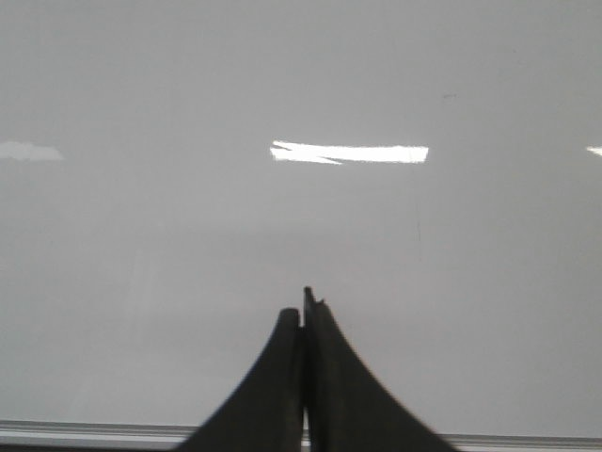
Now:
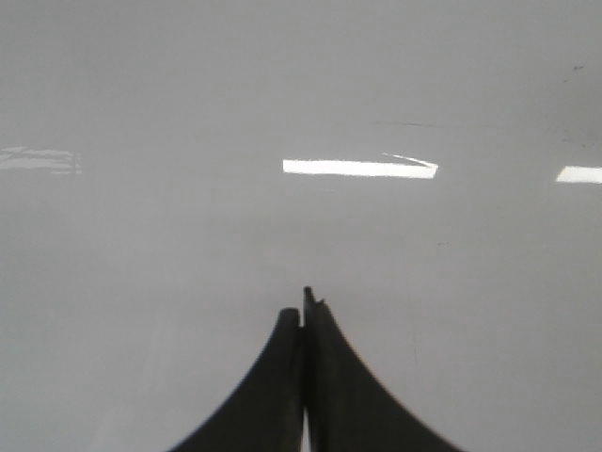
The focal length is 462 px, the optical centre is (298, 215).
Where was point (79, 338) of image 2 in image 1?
[24, 223]
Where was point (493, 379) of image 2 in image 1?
[510, 256]
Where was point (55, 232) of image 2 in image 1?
out of view
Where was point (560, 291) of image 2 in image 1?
[586, 149]
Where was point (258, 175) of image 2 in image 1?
[231, 22]
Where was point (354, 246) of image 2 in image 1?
[346, 104]
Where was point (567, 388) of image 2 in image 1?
[597, 263]
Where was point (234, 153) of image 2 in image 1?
out of view
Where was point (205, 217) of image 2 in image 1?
[170, 73]
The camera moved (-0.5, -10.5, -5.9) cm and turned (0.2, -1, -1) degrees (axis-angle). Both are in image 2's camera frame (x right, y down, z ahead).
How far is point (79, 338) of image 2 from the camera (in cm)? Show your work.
Match in image 1: (24, 223)
Lens distortion: small
Corrected for the turn = (24, 223) rotated by (-0.2, 1, 1) degrees = (35, 220)
Shift in y = 220 - 338 = -118 px
Pixels from centre = 220 - 215 = 5 px
Depth = (focal length * move down - pixels from centre * move ahead) / shift = (462 * (-10.5) - 5 * (-5.9)) / (-118) = (-4851 - (-29.5)) / (-118) = -4821.5 / (-118) = 40.9 cm
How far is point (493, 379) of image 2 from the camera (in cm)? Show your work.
Match in image 1: (510, 256)
Lens distortion: small
Corrected for the turn = (510, 256) rotated by (-0.2, 1, 1) degrees = (519, 262)
Shift in y = 262 - 379 = -117 px
Pixels from centre = 262 - 215 = 47 px
Depth = (focal length * move down - pixels from centre * move ahead) / shift = (462 * (-10.5) - 47 * (-5.9)) / (-117) = (-4851 - (-277.3)) / (-117) = -4573.7 / (-117) = 39.1 cm
